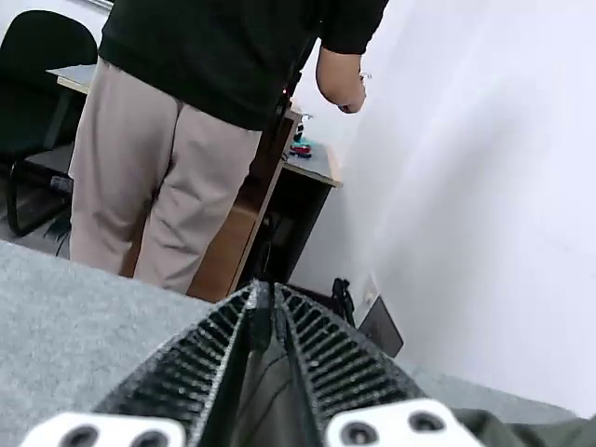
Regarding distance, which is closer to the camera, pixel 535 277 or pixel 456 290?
pixel 535 277

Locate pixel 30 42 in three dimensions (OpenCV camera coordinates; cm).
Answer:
(-100.8, -68.5, 166.0)

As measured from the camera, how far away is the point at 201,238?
900mm

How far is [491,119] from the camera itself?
1.095 meters

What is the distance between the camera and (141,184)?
0.825 m

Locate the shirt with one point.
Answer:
[271,392]

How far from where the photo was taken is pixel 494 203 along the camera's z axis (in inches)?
40.34

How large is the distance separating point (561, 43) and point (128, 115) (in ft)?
3.095

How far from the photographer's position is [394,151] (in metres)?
1.477

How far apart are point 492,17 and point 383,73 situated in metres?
0.472

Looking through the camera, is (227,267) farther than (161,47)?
Yes

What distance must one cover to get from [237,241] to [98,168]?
1.724 ft

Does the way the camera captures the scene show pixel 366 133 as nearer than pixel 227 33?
No

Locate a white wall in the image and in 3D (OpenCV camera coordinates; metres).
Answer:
[484,186], at (0.493, -0.077, 1.065)

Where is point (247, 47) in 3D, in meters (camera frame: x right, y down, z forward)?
(-0.067, -0.281, 0.700)

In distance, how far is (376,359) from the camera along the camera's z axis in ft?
0.302

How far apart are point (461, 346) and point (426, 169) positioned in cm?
53.7

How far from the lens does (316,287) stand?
177.1cm

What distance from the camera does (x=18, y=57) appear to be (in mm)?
1674
